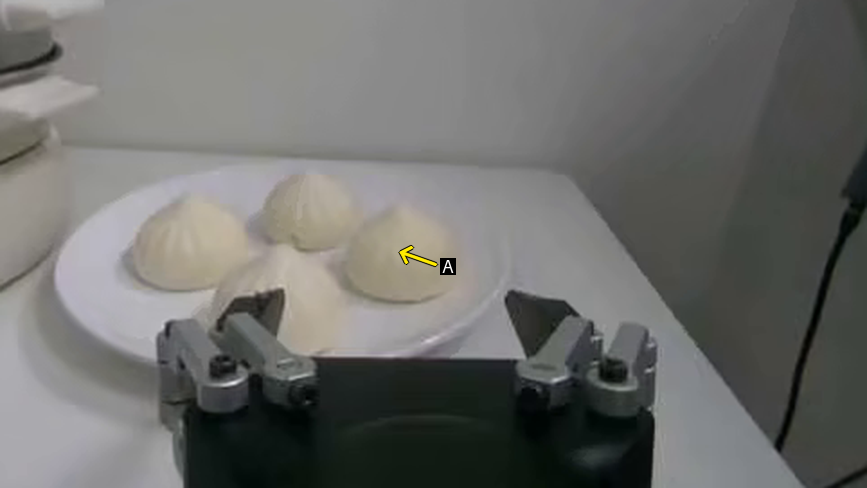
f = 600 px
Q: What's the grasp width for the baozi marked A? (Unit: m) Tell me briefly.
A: About 0.08 m across.
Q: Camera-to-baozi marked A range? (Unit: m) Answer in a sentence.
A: It's 0.38 m away.
